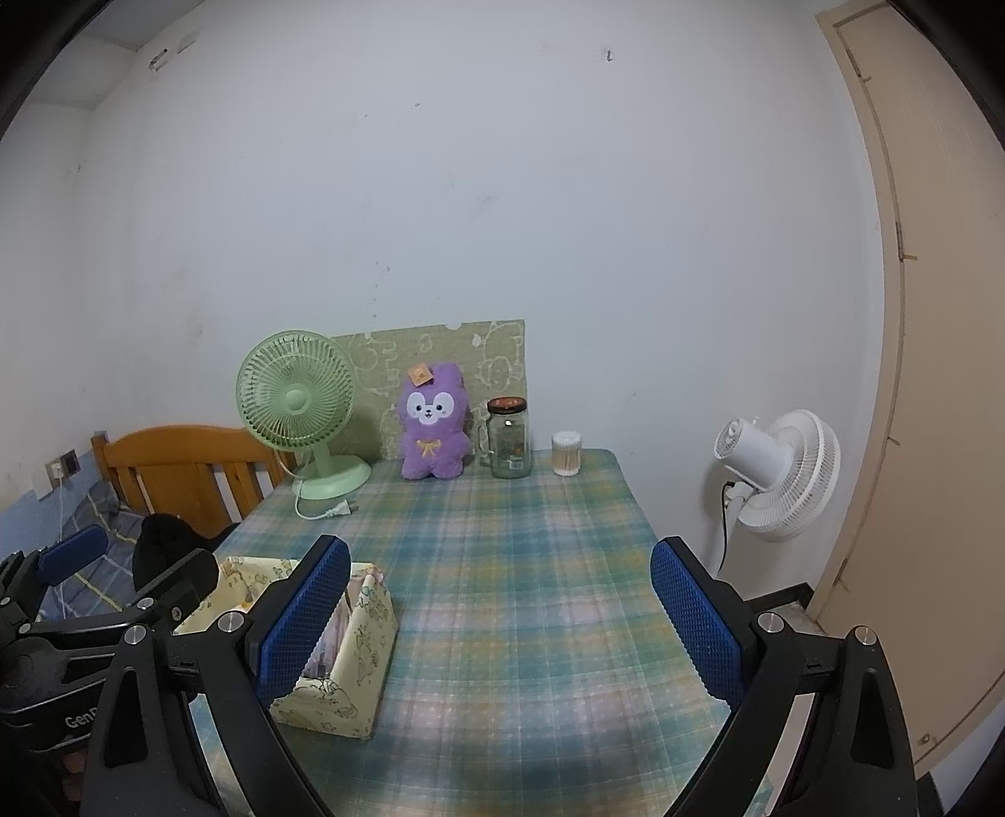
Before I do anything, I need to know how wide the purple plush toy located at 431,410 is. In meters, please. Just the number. 0.12
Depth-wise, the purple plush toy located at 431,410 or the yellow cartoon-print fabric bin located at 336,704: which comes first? yellow cartoon-print fabric bin
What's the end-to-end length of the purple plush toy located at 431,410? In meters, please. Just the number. 0.21
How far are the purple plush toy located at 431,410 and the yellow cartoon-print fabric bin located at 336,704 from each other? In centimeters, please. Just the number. 55
